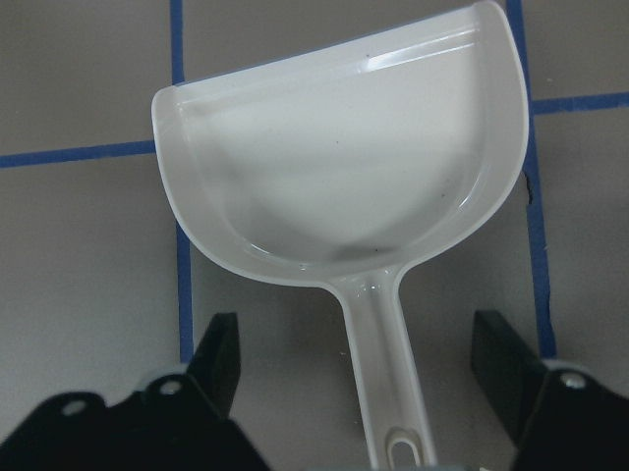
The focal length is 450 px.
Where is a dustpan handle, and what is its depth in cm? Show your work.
Location: (387, 385)
Opposite edges: (355, 376), (414, 365)
Apparent size = √((414 - 355)² + (376 - 365)²) = 60 px
True size ≈ 3.1 cm
Distance from the camera = focal length · true size / apparent size = 450 · 3.1 / 60 = 23.2 cm
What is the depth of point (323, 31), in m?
0.335
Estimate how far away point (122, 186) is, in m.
0.340
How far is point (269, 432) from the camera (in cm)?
29.5
